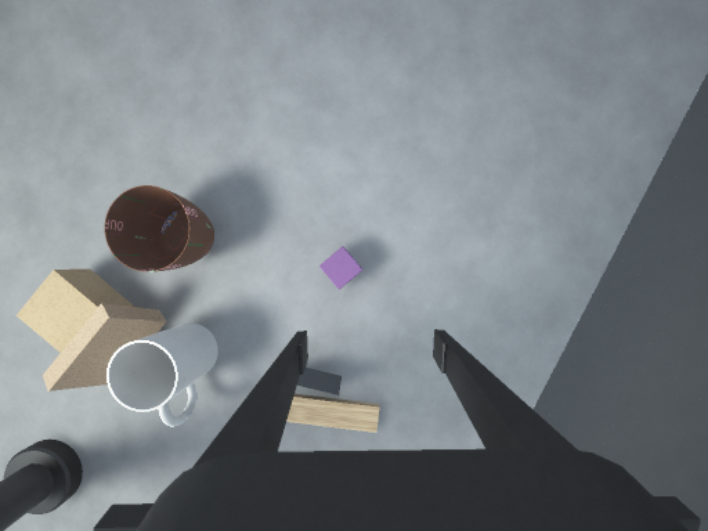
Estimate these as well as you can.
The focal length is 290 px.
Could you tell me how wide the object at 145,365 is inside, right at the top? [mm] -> 72
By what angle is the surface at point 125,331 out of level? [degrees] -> 66
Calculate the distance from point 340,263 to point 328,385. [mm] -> 150
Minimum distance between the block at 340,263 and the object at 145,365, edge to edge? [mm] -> 176
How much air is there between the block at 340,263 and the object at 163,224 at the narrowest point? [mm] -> 141
